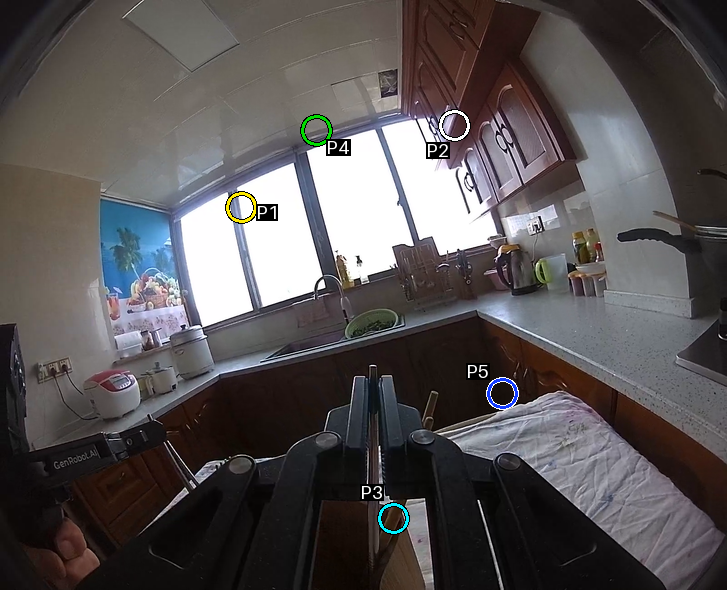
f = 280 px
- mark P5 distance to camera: 1.1 m
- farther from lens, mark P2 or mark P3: Mark P2
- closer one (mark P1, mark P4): Mark P4
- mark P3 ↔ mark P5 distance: 1.1 m
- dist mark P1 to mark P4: 0.9 m
